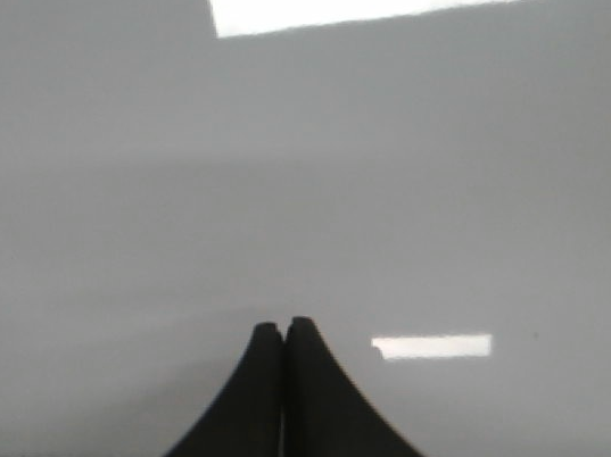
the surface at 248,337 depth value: 19.2 centimeters
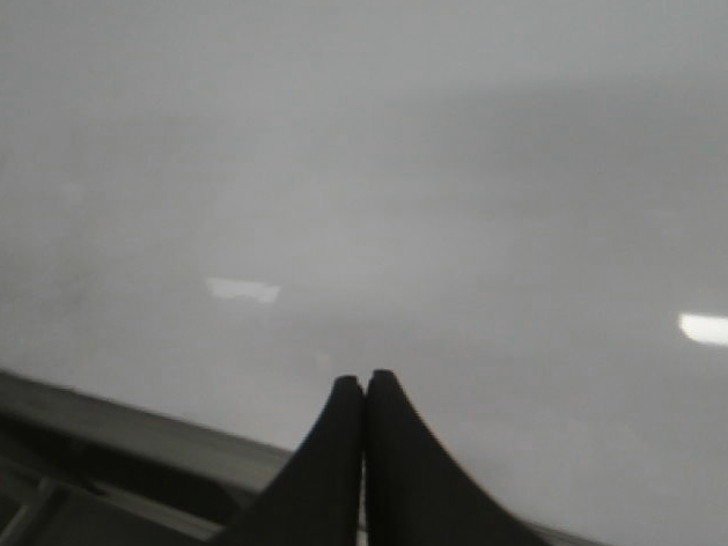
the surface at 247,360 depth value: 24.1 centimeters
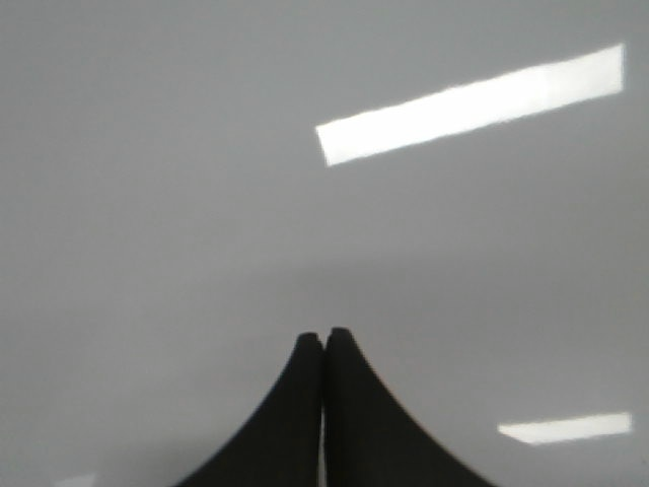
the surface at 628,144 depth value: 19.6 centimeters
